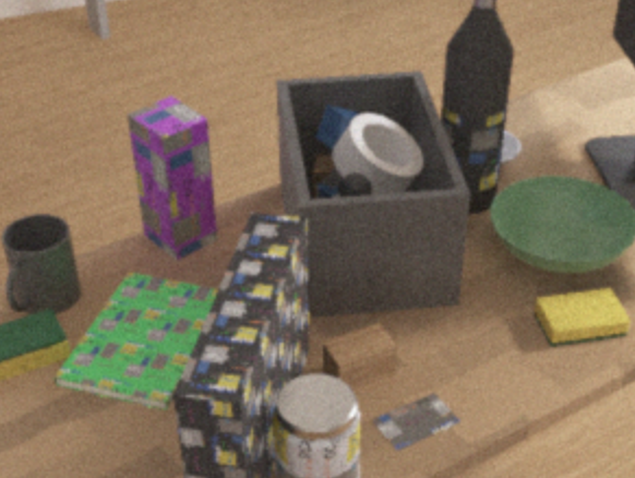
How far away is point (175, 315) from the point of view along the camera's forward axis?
4.406 feet

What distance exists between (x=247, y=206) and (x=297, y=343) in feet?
1.220

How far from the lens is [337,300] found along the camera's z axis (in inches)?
52.90

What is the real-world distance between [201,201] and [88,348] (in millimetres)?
256

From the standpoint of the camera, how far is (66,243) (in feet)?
4.362

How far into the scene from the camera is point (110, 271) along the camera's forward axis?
4.702 ft

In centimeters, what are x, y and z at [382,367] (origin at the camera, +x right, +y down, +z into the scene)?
(7.5, 14.8, 124.2)

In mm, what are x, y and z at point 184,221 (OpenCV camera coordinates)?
(-174, -22, 1426)

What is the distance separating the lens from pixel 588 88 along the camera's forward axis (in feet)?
5.950

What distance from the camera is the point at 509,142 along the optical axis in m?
1.641

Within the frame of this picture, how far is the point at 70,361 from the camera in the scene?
1278 mm

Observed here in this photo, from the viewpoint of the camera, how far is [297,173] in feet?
4.294

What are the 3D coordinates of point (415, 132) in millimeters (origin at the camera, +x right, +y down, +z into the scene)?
(136, -147, 1510)

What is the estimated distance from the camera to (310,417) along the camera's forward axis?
1.035 meters
